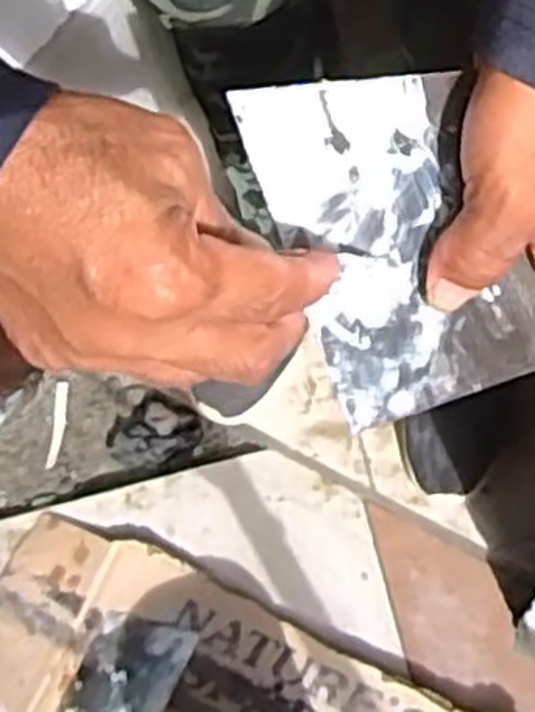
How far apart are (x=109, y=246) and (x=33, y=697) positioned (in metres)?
0.858

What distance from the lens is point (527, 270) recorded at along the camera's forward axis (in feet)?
1.188

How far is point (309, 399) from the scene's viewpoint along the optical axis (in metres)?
1.103

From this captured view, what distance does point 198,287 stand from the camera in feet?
0.981

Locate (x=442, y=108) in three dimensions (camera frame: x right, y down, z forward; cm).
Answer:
(6.3, -8.9, 34.8)

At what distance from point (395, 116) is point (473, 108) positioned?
36mm

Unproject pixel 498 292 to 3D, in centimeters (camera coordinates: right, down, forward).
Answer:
(8.8, -2.4, 37.1)

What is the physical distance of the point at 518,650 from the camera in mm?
997

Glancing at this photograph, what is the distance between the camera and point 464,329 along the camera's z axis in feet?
1.257

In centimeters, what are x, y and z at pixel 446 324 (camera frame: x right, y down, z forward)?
(7.0, -1.3, 38.6)

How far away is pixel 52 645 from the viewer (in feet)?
3.497

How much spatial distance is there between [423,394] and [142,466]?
2.567 ft

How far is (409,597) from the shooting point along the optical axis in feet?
3.435

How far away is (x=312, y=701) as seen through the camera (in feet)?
3.324

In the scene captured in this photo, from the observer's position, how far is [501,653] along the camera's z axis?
101.8cm
